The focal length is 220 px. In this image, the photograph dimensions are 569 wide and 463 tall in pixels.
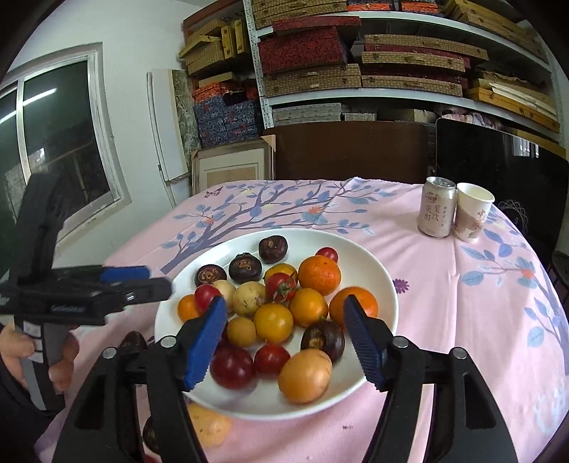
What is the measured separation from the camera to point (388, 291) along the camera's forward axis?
19.8cm

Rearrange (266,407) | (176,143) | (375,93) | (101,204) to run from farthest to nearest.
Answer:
(176,143)
(101,204)
(375,93)
(266,407)

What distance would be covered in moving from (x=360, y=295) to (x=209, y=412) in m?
0.162

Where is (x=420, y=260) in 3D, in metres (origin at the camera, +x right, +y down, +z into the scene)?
(0.192, 0.025, 0.270)

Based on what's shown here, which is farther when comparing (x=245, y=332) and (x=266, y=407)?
(x=245, y=332)

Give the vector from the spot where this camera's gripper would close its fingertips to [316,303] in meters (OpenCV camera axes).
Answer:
(0.027, 0.019, 0.065)

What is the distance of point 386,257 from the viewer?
28.9 cm

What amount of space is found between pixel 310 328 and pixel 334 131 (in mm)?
1076

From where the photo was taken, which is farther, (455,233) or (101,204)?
(101,204)

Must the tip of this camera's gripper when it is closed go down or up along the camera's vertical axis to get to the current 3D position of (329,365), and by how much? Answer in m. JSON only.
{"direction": "down", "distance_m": 0.051}

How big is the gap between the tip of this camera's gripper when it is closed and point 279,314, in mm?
65

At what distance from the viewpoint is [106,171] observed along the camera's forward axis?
957 mm

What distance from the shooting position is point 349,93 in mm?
881

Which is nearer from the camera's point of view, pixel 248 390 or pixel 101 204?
pixel 248 390

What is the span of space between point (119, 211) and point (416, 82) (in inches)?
69.41

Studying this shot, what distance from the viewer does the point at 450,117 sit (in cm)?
72.5

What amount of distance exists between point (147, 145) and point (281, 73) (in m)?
0.935

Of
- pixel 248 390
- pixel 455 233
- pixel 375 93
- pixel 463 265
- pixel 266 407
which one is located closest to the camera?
pixel 266 407

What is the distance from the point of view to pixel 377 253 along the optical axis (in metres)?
0.300

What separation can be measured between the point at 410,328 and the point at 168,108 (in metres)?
1.675

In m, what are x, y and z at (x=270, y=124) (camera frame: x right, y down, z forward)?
(-0.090, -0.695, 1.160)

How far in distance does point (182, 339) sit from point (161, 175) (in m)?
1.514

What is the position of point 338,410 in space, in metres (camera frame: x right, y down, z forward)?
(0.042, 0.135, 0.135)

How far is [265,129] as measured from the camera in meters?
1.162

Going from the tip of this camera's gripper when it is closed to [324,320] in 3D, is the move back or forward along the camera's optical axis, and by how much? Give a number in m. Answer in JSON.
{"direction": "forward", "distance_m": 0.045}

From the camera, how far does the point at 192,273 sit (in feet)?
0.898

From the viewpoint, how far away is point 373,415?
0.408ft
